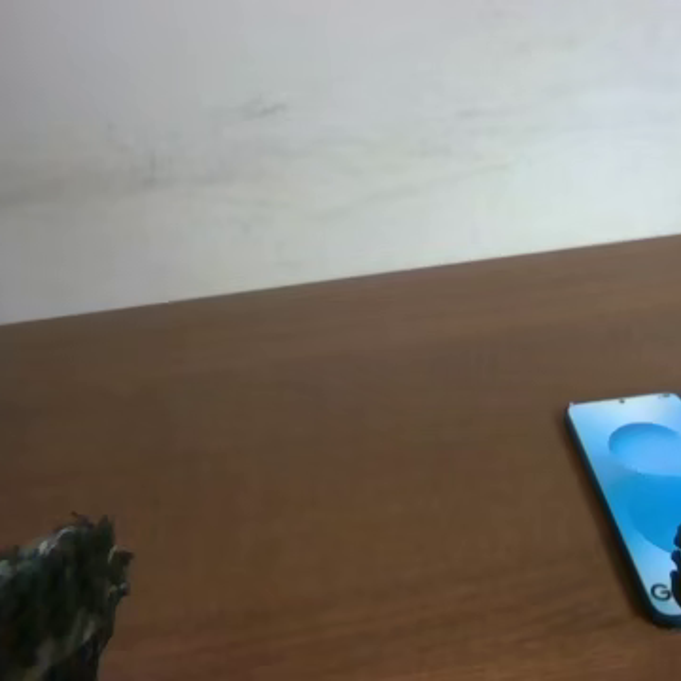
### Left or right of the gripper: the phone? Use a full sentence.
With respect to the fingers, the phone is located on the right.

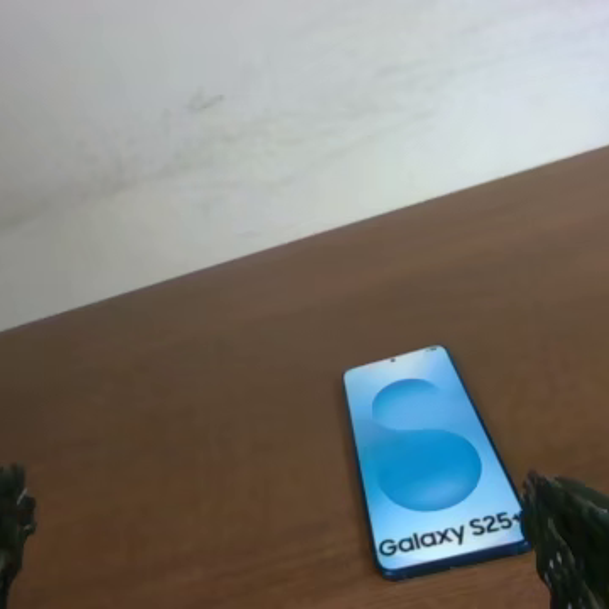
### Left or right of the gripper: the phone? Use a full sentence.
With respect to the fingers, the phone is located on the right.

